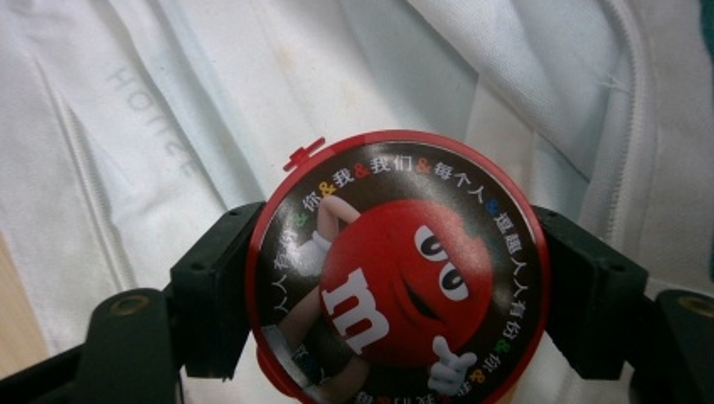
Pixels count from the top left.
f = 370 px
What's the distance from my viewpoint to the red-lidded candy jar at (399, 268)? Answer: 65 mm
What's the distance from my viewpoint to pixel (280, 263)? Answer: 66 mm
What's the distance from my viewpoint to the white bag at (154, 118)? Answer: 150 mm
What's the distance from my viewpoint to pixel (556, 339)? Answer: 71 mm
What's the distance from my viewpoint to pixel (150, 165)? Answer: 151 mm
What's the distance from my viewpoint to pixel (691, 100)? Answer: 88 mm
